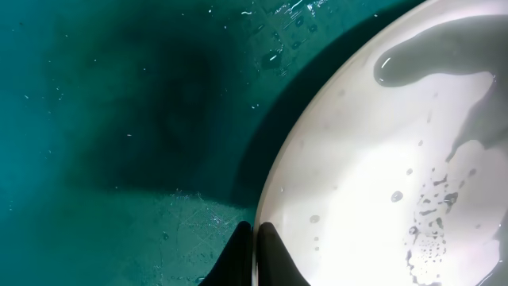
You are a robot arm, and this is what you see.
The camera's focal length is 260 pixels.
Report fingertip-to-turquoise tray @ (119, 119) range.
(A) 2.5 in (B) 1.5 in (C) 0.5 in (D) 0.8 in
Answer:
A
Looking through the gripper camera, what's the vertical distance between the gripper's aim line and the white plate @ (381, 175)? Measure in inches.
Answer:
up by 0.5 in
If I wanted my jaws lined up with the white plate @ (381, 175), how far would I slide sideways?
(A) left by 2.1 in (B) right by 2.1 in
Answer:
B
